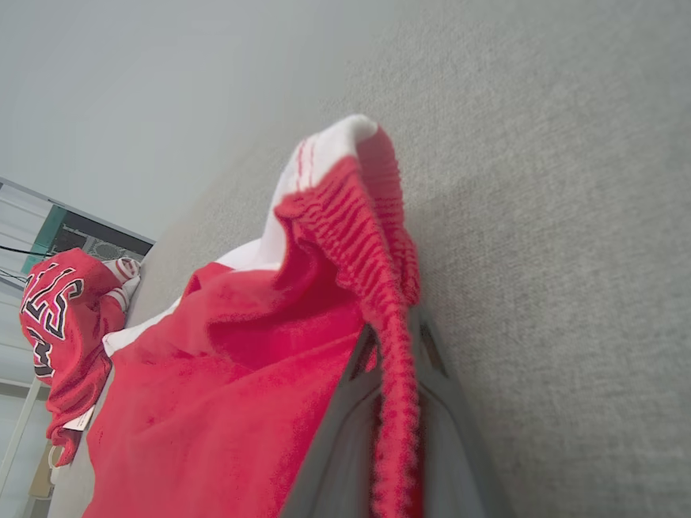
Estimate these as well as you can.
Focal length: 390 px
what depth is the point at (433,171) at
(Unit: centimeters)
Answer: ~14.1 centimeters.
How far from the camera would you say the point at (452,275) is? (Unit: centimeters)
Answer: ~11.4 centimeters.
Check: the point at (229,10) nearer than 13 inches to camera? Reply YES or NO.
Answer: NO.
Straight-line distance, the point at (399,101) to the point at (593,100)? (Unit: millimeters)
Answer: ~97 millimeters.
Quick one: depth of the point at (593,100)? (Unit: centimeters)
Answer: ~10.2 centimeters.
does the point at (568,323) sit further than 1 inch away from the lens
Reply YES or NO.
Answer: YES.
